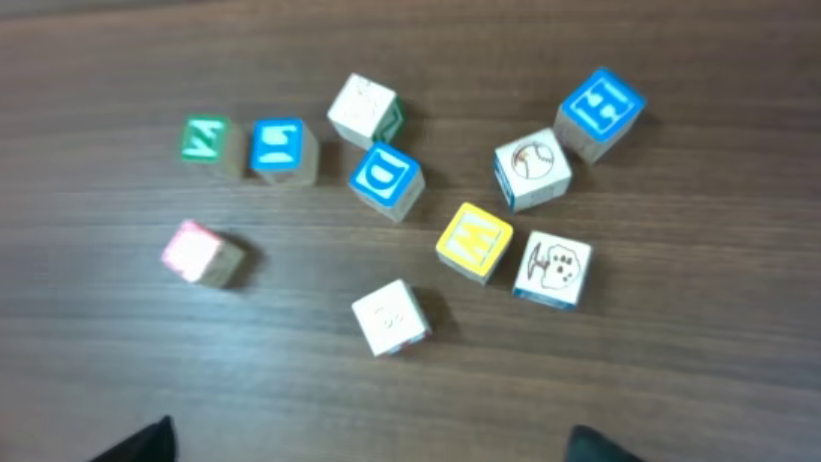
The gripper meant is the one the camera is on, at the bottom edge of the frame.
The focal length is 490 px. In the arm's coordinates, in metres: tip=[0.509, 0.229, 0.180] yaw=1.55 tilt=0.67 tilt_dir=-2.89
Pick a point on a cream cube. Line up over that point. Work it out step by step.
Cream cube: at (533, 172)
Where the gripper would land: (439, 400)
Offset right in the picture ≈ 0.054 m
Offset up in the picture ≈ 0.117 m
Picture right, in the arm's axes = (cos(yaw), sin(yaw)) = (cos(1.55), sin(1.55)) = (0.021, 1.000)
Picture up, in the arm's axes = (-sin(yaw), cos(yaw)) = (-1.000, 0.021)
Move = offset right × picture right + offset up × picture up = 0.054 × (0.021, 1.000) + 0.117 × (-1.000, 0.021) = (-0.116, 0.056) m
Target = tip + move = (0.509, 0.229) + (-0.116, 0.056) = (0.393, 0.285) m
Length of the move = √((-0.116)² + 0.056²) = 0.129 m
Lined up to begin with (within 0.02 m)? 0.129 ≥ 0.02, so no
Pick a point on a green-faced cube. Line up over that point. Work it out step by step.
Green-faced cube: at (215, 142)
Where the gripper would land: (439, 400)
Offset right in the picture ≈ -0.131 m
Offset up in the picture ≈ 0.153 m
Picture right, in the arm's axes = (cos(yaw), sin(yaw)) = (cos(1.55), sin(1.55)) = (0.021, 1.000)
Picture up, in the arm's axes = (-sin(yaw), cos(yaw)) = (-1.000, 0.021)
Move = offset right × picture right + offset up × picture up = -0.131 × (0.021, 1.000) + 0.153 × (-1.000, 0.021) = (-0.156, -0.128) m
Target = tip + move = (0.509, 0.229) + (-0.156, -0.128) = (0.353, 0.101) m
Length of the move = √((-0.156)² + (-0.128)²) = 0.202 m
Lined up to begin with (within 0.02 m)? 0.202 ≥ 0.02, so no
